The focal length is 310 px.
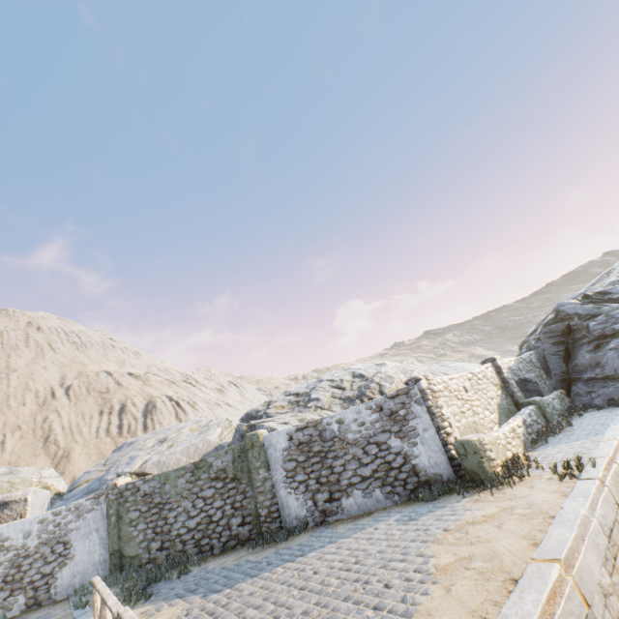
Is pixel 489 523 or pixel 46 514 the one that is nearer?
pixel 489 523

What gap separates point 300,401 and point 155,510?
940cm

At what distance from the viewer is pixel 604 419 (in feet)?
35.3

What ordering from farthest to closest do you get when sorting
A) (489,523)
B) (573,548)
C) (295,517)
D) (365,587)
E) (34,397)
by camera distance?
(34,397) > (295,517) > (489,523) > (365,587) > (573,548)

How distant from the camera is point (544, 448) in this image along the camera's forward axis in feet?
31.9

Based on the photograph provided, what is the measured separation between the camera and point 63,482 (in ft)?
61.5

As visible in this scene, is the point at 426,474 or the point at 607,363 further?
the point at 607,363

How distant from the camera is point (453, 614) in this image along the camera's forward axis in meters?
3.94

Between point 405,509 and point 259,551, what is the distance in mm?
4367

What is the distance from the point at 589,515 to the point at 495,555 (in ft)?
5.81

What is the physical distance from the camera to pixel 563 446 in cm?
926

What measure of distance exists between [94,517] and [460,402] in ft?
47.1

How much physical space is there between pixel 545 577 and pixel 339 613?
295cm

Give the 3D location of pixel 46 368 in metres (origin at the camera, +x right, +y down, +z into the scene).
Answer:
(-44.28, 10.03, 52.19)

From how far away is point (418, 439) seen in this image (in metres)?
9.37

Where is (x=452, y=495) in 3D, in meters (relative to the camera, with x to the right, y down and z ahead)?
(3.80, 4.95, 8.23)

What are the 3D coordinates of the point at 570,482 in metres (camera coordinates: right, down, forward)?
(5.61, 3.71, 6.66)

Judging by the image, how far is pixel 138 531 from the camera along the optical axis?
11227mm

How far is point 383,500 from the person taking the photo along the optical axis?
30.2ft

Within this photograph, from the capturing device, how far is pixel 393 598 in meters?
4.69

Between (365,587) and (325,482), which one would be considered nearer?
(365,587)

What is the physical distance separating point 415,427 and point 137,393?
161 ft

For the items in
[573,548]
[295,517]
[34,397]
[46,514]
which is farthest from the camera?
[34,397]
